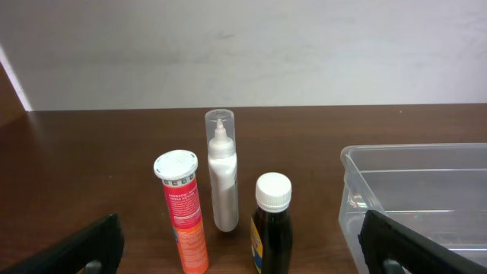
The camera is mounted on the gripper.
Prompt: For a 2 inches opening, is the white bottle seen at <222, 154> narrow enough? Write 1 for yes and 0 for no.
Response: 1

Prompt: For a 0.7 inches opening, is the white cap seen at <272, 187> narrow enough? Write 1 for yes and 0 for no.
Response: 0

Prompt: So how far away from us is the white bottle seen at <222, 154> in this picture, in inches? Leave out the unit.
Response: 10.0

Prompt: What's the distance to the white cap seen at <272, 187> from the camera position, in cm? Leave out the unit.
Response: 20.1

